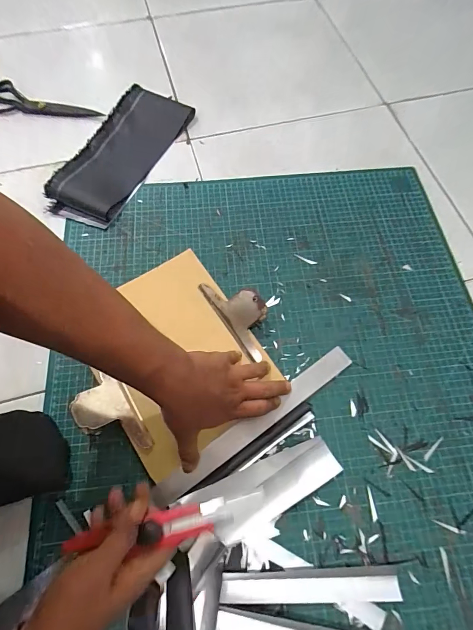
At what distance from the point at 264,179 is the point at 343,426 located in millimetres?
410

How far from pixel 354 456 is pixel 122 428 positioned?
28.5cm

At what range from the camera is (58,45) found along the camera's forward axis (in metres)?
1.083

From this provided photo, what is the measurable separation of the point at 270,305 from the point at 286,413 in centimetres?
15.4

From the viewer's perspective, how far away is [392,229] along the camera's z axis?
0.544m

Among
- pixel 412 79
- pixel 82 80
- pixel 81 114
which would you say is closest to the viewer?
pixel 81 114

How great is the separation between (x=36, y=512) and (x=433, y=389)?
505 mm

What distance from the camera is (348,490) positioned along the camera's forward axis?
39.7cm

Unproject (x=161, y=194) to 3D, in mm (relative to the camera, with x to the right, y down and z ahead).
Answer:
(-127, -204, 569)

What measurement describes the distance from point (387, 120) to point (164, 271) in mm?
529

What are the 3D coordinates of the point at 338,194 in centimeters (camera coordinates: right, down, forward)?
(17.3, -20.6, 57.2)

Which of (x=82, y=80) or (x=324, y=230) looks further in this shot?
(x=82, y=80)

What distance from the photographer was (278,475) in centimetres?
40.1

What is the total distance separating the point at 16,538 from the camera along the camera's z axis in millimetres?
373

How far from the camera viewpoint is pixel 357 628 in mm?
342

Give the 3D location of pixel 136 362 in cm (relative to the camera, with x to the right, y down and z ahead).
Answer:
(-8.3, 4.0, 28.0)

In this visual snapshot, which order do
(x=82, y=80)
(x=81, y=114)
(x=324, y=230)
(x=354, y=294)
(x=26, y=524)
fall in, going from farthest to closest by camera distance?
(x=82, y=80) > (x=81, y=114) > (x=324, y=230) > (x=354, y=294) > (x=26, y=524)

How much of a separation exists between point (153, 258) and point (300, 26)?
32.82 inches

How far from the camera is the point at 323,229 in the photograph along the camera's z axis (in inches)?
21.49

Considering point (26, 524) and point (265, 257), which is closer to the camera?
point (26, 524)

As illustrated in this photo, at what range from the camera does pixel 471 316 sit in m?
0.485

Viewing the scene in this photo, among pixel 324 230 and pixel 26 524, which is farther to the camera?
pixel 324 230

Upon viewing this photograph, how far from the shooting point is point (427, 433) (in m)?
0.423
